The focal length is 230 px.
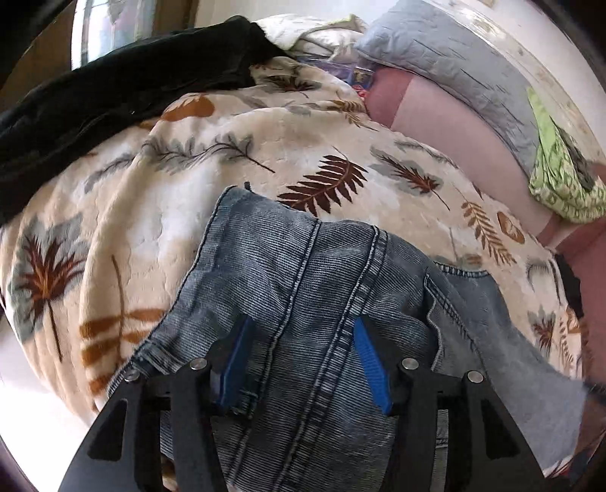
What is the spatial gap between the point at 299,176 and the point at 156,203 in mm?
148

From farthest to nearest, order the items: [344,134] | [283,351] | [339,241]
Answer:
[344,134]
[339,241]
[283,351]

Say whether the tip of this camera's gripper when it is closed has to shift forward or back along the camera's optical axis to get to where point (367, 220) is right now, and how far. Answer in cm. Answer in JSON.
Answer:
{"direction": "forward", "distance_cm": 10.2}

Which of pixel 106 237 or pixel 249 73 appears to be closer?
pixel 106 237

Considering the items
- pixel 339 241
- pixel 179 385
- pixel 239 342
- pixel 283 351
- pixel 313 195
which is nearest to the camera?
pixel 179 385

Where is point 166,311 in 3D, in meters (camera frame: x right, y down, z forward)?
(-0.083, 0.032, 0.124)

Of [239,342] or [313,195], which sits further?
[313,195]

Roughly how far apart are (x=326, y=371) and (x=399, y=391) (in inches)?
1.96

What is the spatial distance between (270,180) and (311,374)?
0.183 m

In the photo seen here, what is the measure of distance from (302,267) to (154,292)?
0.097 m

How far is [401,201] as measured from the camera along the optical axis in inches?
10.86

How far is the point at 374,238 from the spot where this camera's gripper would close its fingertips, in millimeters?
69

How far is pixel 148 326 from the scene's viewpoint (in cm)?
11.7

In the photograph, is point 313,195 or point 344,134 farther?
point 344,134

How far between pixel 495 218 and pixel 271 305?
1.717 feet

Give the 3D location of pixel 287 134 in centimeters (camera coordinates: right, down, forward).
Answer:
(-1.8, -15.5, 25.9)

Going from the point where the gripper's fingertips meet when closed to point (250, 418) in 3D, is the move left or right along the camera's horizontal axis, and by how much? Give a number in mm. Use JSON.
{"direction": "left", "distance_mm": 24}

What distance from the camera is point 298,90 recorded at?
0.426m

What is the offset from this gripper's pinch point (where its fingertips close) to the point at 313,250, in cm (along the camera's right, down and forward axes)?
(0.7, -4.0, 0.0)

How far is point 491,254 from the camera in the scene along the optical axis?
0.940 feet

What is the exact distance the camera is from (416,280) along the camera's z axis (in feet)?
0.480

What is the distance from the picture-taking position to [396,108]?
47.6cm

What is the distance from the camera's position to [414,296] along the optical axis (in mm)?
140

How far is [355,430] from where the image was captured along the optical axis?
93mm

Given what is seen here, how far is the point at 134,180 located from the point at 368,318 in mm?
217

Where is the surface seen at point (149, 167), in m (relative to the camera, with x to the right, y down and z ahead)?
(-0.152, -0.093, 0.184)

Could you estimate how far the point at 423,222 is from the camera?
10.38 inches
